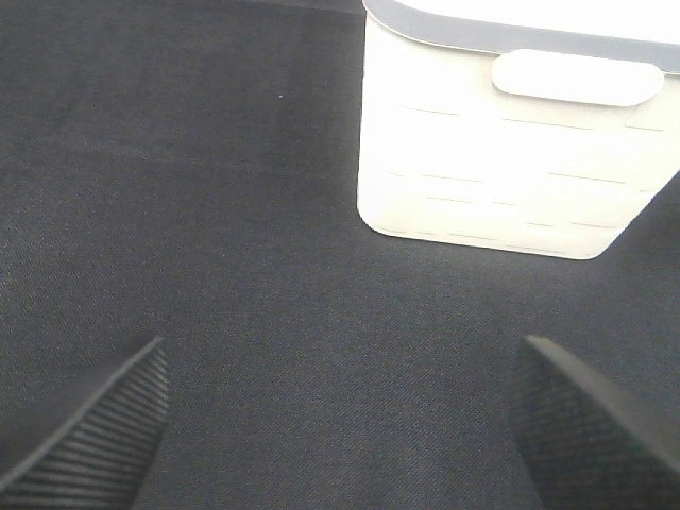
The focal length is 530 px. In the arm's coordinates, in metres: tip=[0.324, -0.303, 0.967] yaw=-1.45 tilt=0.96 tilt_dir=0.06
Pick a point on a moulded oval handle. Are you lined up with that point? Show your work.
Moulded oval handle: pixel (577, 78)
Going straight down, the gripper lands: below the picture
Error right in the picture ≈ 0.138 m
Error up in the picture ≈ 0.193 m
Picture right, in the arm's axes = (cos(yaw), sin(yaw)) = (cos(-1.45), sin(-1.45)) = (0.121, -0.993)
Picture up, in the arm's axes = (-sin(yaw), cos(yaw)) = (0.993, 0.121)
Move = error right × picture right + error up × picture up = 0.138 × (0.121, -0.993) + 0.193 × (0.993, 0.121) = (0.208, -0.114) m
Goal = tip + move = (0.324, -0.303) + (0.208, -0.114) = (0.532, -0.417) m
Distance to move = √(0.208² + (-0.114)²) = 0.237 m
Lined up (within 0.02 m)? 0.237 ≥ 0.02, so no
